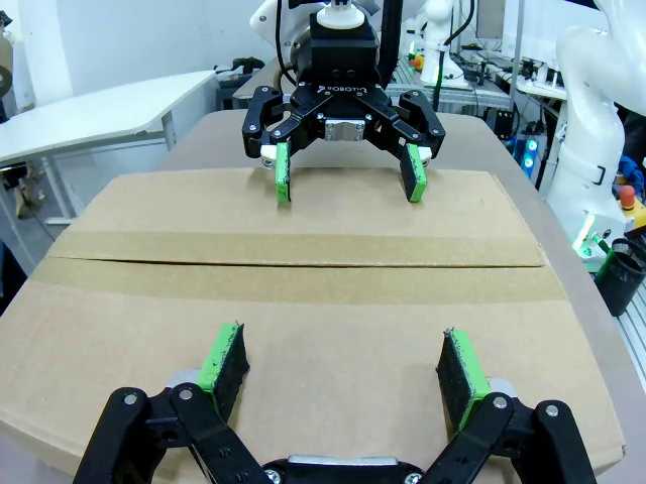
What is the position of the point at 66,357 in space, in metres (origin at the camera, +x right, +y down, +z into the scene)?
(-0.124, 0.053, 0.139)

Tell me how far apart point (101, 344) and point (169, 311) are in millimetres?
39

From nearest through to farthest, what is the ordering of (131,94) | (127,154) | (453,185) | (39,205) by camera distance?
(453,185) → (131,94) → (127,154) → (39,205)

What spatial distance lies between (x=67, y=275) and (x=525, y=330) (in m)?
0.256

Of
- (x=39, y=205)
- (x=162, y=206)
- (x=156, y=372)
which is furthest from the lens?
(x=39, y=205)

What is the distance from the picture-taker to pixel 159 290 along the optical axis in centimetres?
17.8

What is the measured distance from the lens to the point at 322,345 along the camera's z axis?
5.96 inches

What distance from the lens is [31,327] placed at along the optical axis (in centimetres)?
15.1

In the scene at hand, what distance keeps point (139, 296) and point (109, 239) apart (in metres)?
0.070

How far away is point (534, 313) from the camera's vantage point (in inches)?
6.24

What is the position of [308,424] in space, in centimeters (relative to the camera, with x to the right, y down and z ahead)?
(-0.6, 6.4, 12.2)

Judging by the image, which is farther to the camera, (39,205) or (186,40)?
(186,40)

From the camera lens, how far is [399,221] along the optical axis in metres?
0.222

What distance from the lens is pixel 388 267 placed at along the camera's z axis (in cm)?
18.9

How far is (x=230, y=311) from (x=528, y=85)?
167.0 cm

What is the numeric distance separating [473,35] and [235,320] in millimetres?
2623

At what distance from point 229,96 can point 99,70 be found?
4.073ft

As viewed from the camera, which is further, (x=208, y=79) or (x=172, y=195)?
(x=208, y=79)

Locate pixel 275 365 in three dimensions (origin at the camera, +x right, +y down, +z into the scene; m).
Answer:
(-0.020, 0.048, 0.143)

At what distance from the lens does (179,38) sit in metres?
2.191

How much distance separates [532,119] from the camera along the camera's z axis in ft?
6.019

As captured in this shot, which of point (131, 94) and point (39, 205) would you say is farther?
point (39, 205)

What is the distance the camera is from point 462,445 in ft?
0.252
